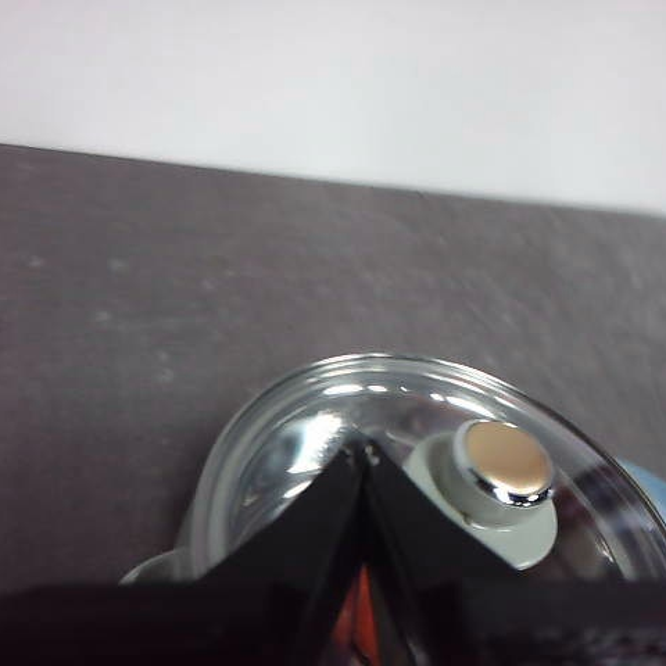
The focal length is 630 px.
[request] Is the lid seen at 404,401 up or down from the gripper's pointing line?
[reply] Down
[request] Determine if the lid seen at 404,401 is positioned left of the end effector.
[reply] No
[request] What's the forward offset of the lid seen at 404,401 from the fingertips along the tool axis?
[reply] 0.216 m
